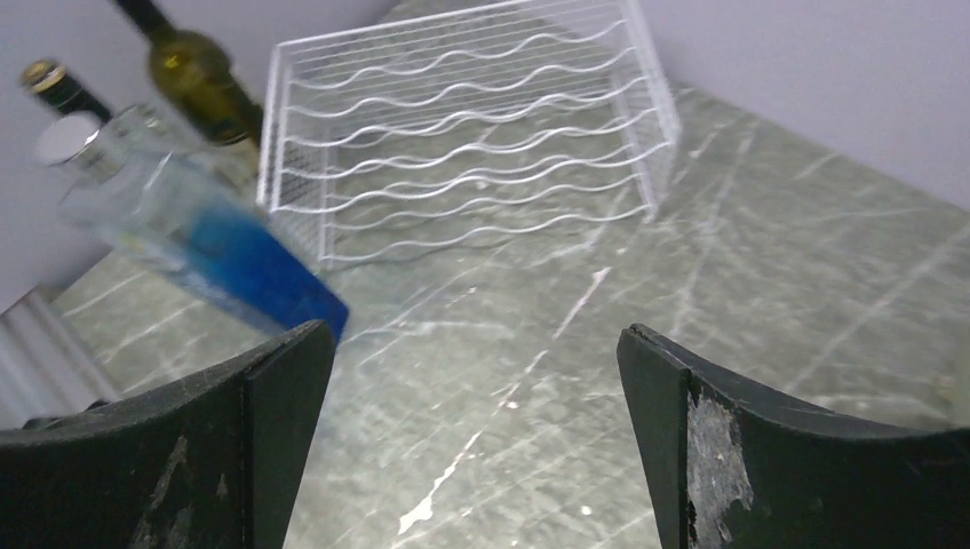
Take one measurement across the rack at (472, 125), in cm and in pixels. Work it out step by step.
Physical size: about 38.5 cm
Edges: (263, 159), (669, 95)
Size in pixels = sqrt((669 - 263)^2 + (159 - 95)^2) = 411 px
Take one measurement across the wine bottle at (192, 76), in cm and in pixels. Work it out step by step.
Physical size: about 7.0 cm
Edges: (168, 100), (222, 49)
Size in pixels = sqrt((222 - 168)^2 + (100 - 49)^2) = 74 px
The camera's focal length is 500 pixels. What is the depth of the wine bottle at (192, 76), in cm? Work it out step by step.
Distance from the camera = focal length * physical size / size in pixels = 500 * 7.0 / 74 = 47.3 cm
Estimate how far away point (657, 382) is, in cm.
11.5
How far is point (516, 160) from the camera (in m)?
0.60
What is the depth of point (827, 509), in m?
0.06
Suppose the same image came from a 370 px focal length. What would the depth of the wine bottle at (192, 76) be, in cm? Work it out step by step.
Distance from the camera = focal length * physical size / size in pixels = 370 * 7.0 / 74 = 35.0 cm
